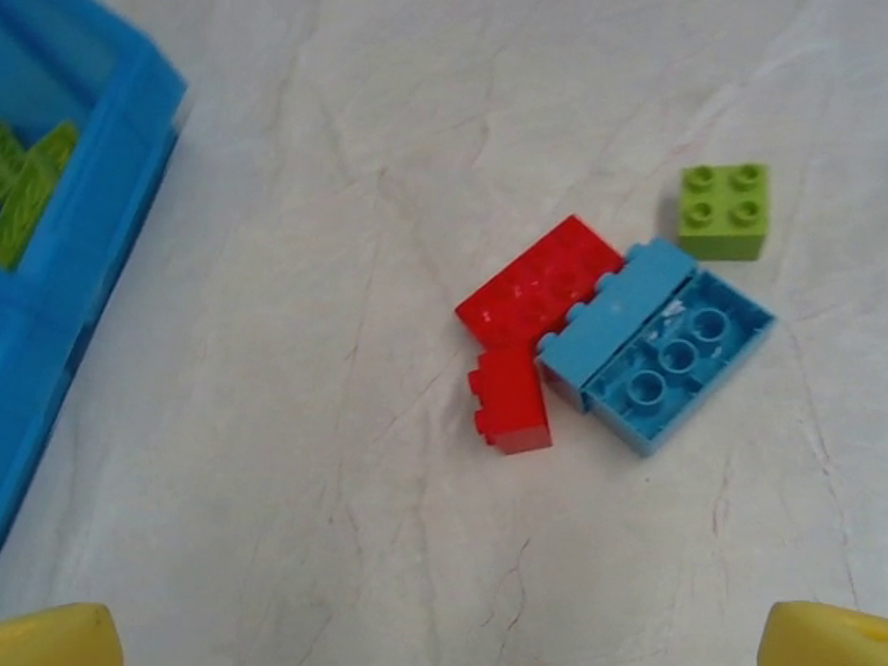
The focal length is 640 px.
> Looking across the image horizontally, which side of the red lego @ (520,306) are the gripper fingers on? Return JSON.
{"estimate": "left"}
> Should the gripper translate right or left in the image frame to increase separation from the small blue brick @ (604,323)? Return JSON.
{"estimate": "left"}
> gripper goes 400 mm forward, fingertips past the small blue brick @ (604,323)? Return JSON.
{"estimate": true}
